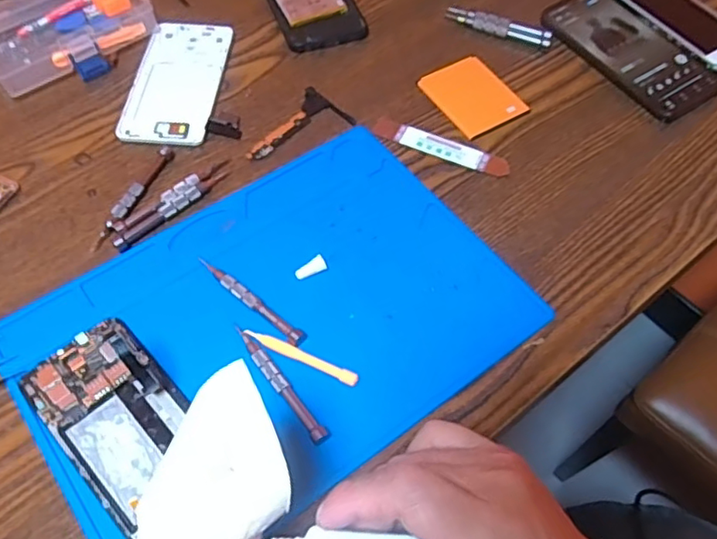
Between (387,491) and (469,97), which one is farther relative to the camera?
(469,97)

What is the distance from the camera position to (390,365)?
0.385 metres

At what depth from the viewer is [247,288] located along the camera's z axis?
1.361ft

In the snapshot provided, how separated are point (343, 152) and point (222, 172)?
0.098 m

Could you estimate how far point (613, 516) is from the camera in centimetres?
56.3

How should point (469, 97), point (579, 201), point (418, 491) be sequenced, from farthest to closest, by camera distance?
point (469, 97) → point (579, 201) → point (418, 491)

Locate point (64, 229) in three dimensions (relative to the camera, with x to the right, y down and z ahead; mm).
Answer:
(-220, -28, 456)

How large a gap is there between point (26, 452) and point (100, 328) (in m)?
0.087

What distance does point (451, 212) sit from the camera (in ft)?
1.489

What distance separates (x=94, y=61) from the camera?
0.542 m

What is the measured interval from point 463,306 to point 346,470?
0.467 ft

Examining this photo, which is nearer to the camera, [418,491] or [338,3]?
[418,491]

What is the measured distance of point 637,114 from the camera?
51.4cm

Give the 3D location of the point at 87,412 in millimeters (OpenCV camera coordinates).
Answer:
(-169, 90, 367)

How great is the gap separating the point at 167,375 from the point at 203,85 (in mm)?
274

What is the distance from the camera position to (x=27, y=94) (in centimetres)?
53.0

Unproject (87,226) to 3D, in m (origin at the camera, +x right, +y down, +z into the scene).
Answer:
(-0.203, -0.031, 0.456)

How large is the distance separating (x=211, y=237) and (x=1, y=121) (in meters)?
0.229

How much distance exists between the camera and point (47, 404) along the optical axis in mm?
368

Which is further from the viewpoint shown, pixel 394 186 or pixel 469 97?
pixel 469 97

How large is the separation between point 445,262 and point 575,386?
2.739 ft

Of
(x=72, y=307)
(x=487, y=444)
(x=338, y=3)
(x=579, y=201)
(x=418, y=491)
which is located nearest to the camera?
(x=418, y=491)

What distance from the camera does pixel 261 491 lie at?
225 mm
